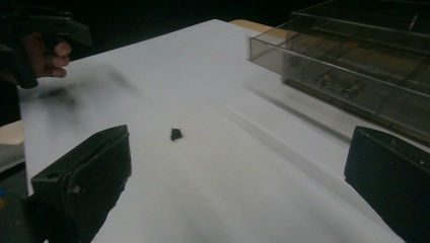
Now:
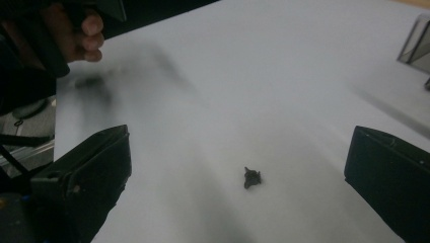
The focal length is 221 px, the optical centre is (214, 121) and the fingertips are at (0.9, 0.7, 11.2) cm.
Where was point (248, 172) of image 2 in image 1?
[173, 130]
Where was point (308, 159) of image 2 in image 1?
[212, 122]
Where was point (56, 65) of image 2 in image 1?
[27, 79]
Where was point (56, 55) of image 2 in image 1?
[29, 70]
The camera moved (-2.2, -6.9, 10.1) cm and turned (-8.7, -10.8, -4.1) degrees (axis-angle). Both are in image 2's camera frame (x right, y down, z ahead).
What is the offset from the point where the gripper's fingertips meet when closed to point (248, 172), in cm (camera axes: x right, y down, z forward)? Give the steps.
Same point in image 1: (173, 130)
Lens distortion: small
With the camera's turn undone = (173, 130) rotated by (8.7, 10.8, 4.1) degrees = (216, 95)
Disparity in y = 95 - 172 = -77 px
Pixels from centre = 95 - 121 = -26 px
Depth = (focal length * move down - pixels from centre * move ahead) / disparity = (221 * (-6.9) - (-26) * 10.1) / (-77) = (-1524.9 - (-262.6)) / (-77) = -1262.3 / (-77) = 16.4 cm
Right of the camera = (x - centre x) * depth / focal length = (248 - 214) * 16.4 / 221 = 2.5 cm
Down from the camera = (y - centre y) * depth / focal length = (172 - 121) * 16.4 / 221 = 3.8 cm
Offset = (right, down, depth) - fingertips = (2.5, 3.8, 16.4) - (0.9, 0.7, 11.2) = (1.6, 3.1, 5.2) cm
Between the fingers? no
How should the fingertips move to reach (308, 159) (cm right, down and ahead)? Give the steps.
Same point in image 1: (212, 122)
Lens distortion: small
With the camera's turn undone = (212, 122) rotated by (8.7, 10.8, 4.1) degrees = (256, 89)
Disparity in y = 89 - 159 = -70 px
Pixels from centre = 89 - 121 = -32 px
Depth = (focal length * move down - pixels from centre * move ahead) / disparity = (221 * (-6.9) - (-32) * 10.1) / (-70) = (-1524.9 - (-323.2)) / (-70) = -1201.7 / (-70) = 17.2 cm
Right of the camera = (x - centre x) * depth / focal length = (308 - 214) * 17.2 / 221 = 7.3 cm
Down from the camera = (y - centre y) * depth / focal length = (159 - 121) * 17.2 / 221 = 3.0 cm
Offset = (right, down, depth) - fingertips = (7.3, 3.0, 17.2) - (0.9, 0.7, 11.2) = (6.4, 2.3, 6.0) cm
Between the fingers? no
